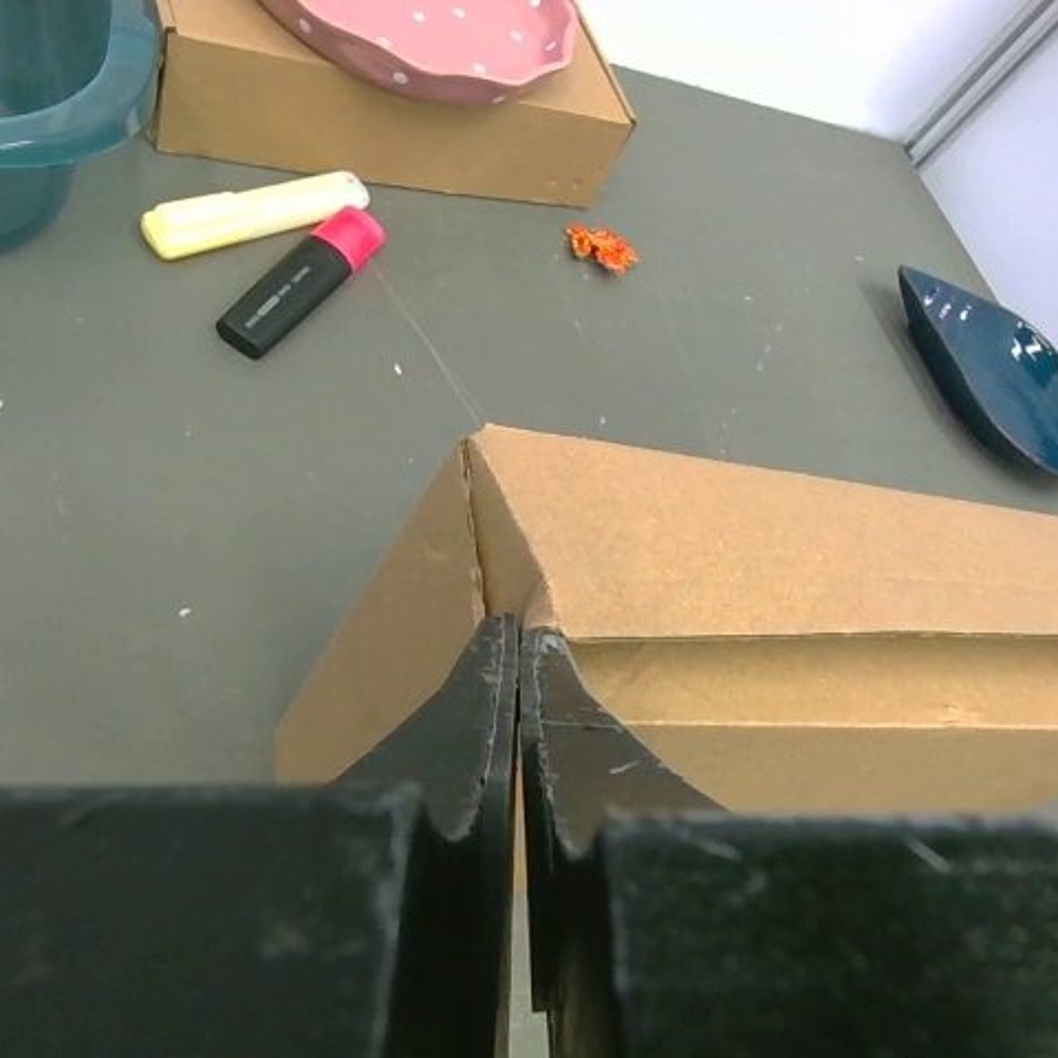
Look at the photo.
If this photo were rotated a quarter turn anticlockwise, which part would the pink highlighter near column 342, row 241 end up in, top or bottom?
bottom

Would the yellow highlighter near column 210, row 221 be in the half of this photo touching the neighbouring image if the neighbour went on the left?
yes

